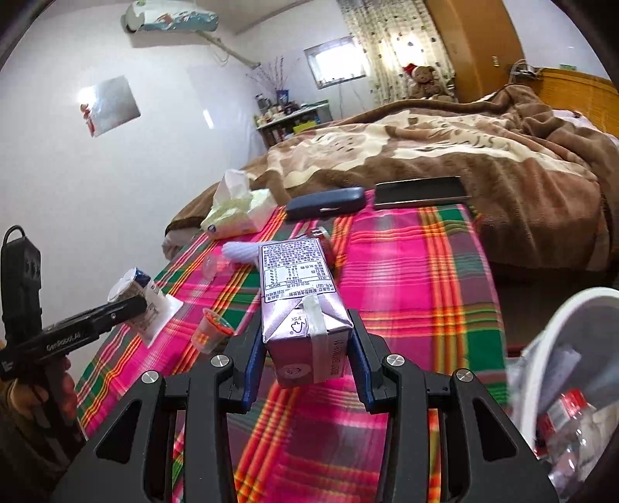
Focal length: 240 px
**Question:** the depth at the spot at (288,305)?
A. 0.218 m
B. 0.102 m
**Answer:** B

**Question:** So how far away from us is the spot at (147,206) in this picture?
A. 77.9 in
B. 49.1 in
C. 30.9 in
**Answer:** B

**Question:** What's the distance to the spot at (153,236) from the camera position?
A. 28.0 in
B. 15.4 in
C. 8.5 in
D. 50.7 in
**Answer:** D

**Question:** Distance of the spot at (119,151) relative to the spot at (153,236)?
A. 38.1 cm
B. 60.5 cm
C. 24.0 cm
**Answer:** B

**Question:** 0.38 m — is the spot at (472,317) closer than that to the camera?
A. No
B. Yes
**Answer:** B

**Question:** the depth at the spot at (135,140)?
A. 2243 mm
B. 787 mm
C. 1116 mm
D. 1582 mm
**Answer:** C

